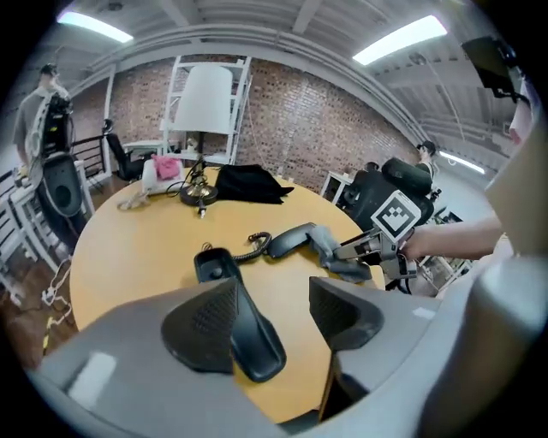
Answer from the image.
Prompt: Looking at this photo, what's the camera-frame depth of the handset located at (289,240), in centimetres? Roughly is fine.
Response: Roughly 29 centimetres.

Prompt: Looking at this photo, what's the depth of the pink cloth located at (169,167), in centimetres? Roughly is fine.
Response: Roughly 40 centimetres.

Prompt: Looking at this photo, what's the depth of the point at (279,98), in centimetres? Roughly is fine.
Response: Roughly 177 centimetres.

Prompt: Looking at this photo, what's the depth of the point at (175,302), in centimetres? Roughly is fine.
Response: Roughly 4 centimetres.

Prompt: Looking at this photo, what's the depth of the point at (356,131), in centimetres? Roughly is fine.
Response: Roughly 210 centimetres.

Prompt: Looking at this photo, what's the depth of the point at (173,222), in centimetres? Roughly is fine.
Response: Roughly 28 centimetres.

